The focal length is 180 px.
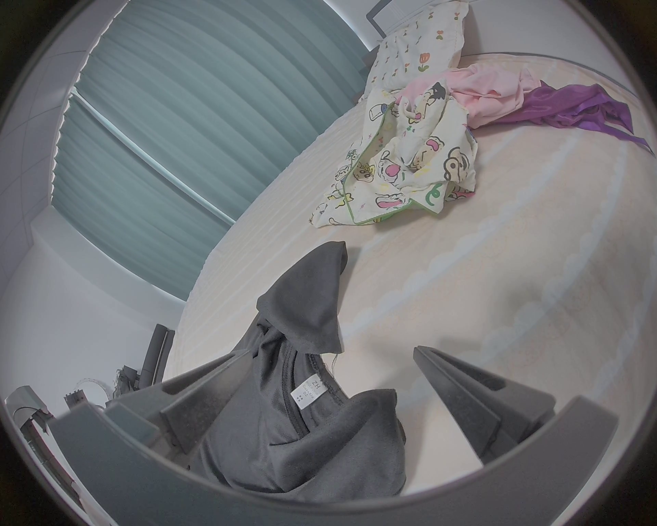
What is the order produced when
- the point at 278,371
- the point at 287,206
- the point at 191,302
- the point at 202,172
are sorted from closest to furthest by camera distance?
the point at 278,371
the point at 287,206
the point at 191,302
the point at 202,172

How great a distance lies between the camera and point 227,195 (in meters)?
1.353

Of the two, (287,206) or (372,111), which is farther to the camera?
(287,206)

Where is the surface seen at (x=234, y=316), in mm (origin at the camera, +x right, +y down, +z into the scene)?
(-208, 119, 361)

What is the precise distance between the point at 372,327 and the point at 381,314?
0.015 meters

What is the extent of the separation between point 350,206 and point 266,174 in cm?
139.4

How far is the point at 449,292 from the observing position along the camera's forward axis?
12.5cm

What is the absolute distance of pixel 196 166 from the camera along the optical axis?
1.127 metres

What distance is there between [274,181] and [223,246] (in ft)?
1.671

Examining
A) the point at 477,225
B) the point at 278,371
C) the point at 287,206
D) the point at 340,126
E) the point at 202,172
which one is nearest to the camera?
the point at 477,225

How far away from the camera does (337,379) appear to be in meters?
0.148

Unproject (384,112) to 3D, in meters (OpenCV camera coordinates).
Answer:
(0.077, -0.208, 0.191)

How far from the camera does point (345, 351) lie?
0.159 m

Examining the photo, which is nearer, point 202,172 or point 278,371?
point 278,371

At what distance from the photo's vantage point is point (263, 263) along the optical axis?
401 mm

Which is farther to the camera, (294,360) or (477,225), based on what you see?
(294,360)

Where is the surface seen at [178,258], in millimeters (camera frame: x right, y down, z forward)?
(-1694, -63, 1645)

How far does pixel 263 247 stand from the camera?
45.7 centimetres

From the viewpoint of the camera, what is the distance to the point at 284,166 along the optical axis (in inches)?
51.17

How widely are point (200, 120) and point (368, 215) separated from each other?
1594 millimetres

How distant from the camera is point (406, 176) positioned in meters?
0.167

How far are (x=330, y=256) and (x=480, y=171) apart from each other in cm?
20.6

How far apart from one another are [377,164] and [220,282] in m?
0.639
